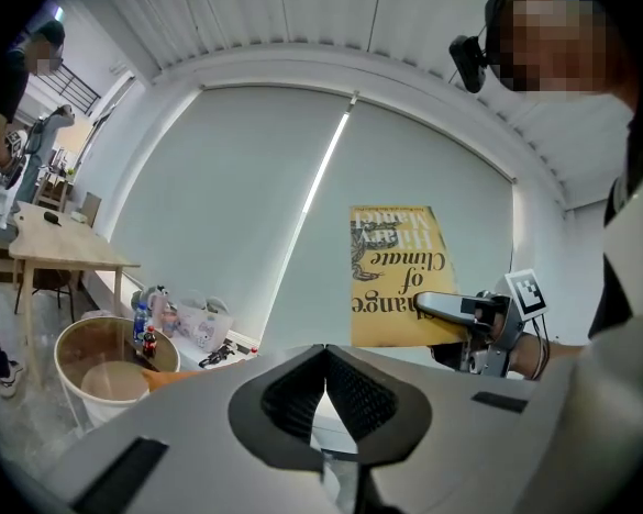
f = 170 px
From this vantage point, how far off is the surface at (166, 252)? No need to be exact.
I'd estimate 96 cm.
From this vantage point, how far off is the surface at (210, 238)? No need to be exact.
I'd estimate 97 cm.
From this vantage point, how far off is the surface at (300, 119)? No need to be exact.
I'd estimate 107 cm.
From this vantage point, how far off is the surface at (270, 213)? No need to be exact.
I'd estimate 99 cm.
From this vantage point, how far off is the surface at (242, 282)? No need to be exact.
I'd estimate 95 cm.
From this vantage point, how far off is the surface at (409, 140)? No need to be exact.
I'd estimate 105 cm.
